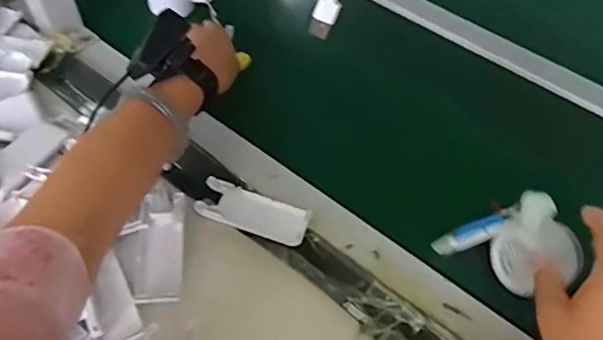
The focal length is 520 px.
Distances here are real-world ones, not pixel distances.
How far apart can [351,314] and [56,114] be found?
0.364m

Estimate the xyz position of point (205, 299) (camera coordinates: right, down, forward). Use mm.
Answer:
(-81, 109, 437)

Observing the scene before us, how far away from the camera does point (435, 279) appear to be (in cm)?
47.4

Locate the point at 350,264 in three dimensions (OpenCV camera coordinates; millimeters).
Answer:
(46, 89, 490)

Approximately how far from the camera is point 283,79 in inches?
28.46

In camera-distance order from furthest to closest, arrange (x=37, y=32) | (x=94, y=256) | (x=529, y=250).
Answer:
(x=37, y=32) > (x=529, y=250) > (x=94, y=256)

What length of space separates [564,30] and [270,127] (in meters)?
0.443

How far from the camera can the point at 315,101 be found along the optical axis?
0.749 meters

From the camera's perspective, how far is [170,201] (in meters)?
0.486

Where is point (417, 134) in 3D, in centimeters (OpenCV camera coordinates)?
(17.9, -5.5, 80.3)

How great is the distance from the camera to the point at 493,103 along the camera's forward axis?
0.790m

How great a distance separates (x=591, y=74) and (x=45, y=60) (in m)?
0.725

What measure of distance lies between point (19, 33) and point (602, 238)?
0.635 metres

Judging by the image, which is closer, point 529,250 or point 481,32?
point 529,250

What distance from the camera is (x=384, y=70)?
2.487 feet

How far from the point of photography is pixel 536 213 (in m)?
0.450

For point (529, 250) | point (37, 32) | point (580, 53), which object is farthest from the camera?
point (580, 53)

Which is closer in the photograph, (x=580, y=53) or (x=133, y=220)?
(x=133, y=220)

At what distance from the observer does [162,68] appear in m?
0.472

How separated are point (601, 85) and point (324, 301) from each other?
21.87 inches

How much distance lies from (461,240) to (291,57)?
365 millimetres

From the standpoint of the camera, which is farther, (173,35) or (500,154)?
(500,154)

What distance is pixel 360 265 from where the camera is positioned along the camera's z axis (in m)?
0.489
